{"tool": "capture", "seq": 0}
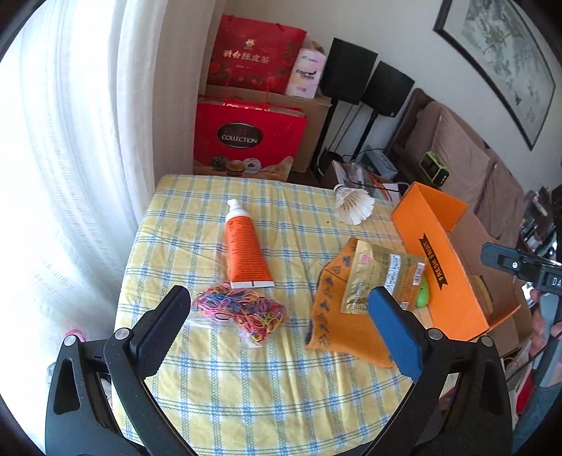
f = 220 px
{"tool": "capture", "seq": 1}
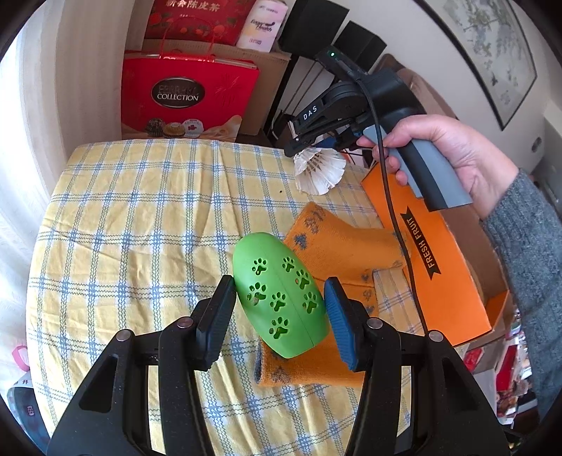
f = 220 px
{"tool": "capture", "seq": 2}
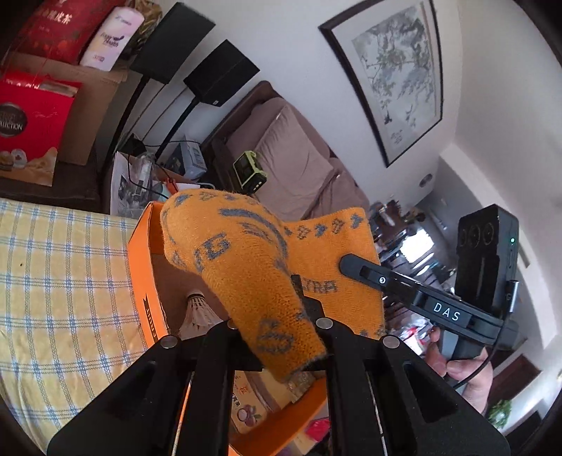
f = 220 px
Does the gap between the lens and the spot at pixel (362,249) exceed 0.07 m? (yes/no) yes
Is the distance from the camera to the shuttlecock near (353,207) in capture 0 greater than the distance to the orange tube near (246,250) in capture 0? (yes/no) yes
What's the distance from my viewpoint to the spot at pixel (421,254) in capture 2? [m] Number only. 3.50
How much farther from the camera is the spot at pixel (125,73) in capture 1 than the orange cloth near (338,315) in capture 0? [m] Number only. 0.04
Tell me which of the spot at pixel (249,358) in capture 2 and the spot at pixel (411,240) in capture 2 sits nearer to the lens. spot at pixel (249,358) in capture 2
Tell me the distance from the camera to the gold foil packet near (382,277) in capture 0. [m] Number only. 0.24
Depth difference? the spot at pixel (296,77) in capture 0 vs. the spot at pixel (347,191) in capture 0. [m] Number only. 0.20
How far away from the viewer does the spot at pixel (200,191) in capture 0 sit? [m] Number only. 0.32
